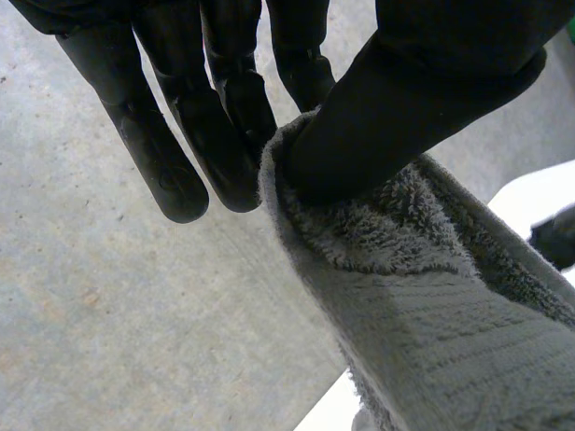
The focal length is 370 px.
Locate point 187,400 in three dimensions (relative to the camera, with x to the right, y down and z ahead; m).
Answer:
(-0.170, 0.314, 0.614)

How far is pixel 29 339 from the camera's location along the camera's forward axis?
21.87 inches

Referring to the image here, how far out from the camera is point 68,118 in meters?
0.63

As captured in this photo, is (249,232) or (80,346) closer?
(80,346)

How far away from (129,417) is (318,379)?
1.097 feet

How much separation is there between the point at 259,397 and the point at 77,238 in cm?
41.9

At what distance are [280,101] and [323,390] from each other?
588 millimetres

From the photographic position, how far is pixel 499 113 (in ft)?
3.27

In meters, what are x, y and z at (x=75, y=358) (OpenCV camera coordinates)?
(-0.336, 0.227, 0.571)

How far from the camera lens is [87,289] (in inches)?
23.37

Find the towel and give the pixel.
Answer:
[432,306]

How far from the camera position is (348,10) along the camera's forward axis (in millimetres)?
868

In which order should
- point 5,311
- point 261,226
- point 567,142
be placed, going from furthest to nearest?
point 567,142, point 261,226, point 5,311

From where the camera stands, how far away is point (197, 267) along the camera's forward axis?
2.164ft

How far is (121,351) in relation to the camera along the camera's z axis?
0.59 metres

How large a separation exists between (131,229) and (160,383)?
0.26 meters

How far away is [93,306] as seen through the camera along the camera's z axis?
59.3 centimetres
